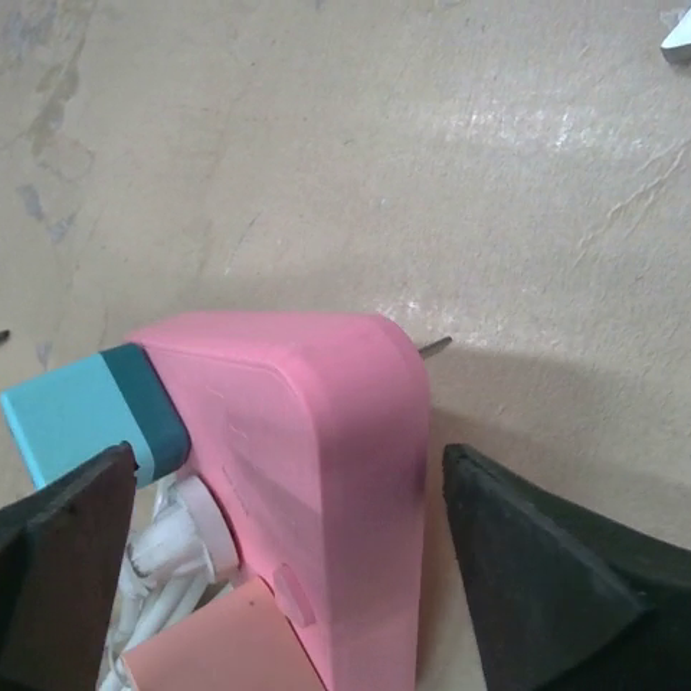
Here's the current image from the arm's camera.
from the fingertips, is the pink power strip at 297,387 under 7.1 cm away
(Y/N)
Y
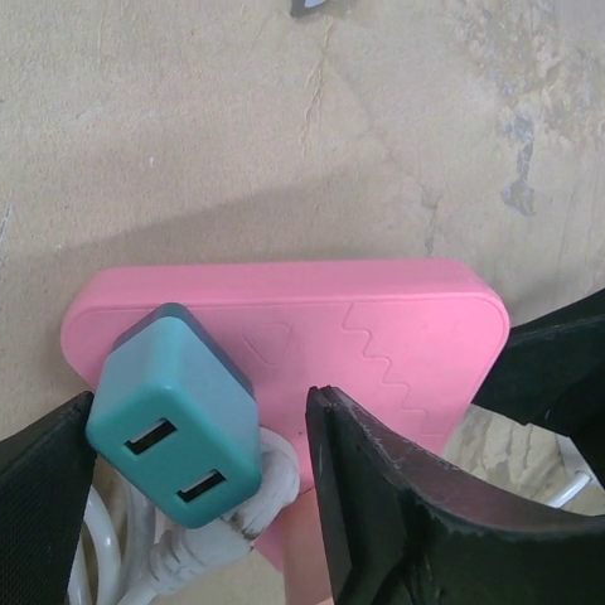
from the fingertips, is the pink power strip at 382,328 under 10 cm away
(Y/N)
Y
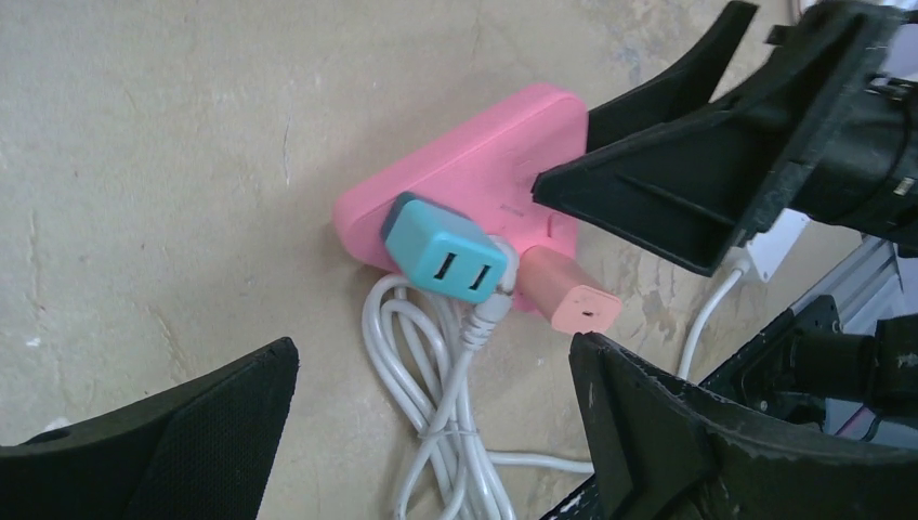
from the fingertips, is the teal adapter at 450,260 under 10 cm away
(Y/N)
Y
